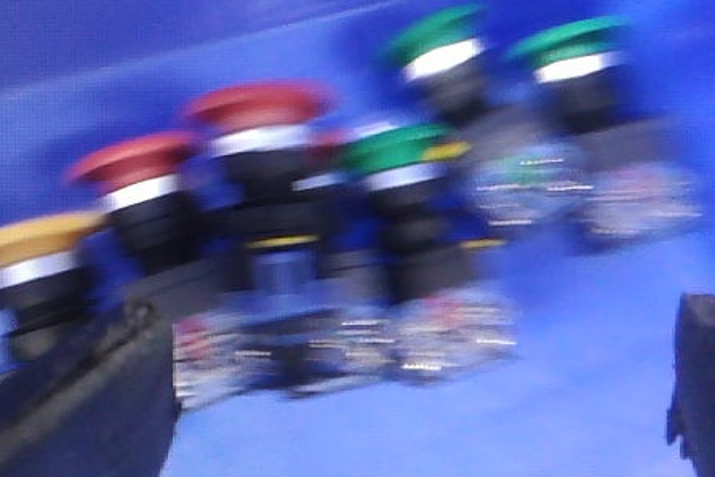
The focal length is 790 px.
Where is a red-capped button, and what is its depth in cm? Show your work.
Position in the image: (139, 159)
Endpoints: (124, 141), (136, 182)
Size in pixels = √((136 - 124)² + (182 - 141)²) = 43 px
Actual size ≈ 1.1 cm
Depth = focal length · actual size / size in pixels = 790 · 1.1 / 43 = 20.2 cm
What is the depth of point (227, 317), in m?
0.204
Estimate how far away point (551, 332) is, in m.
0.252
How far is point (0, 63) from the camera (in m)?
0.216
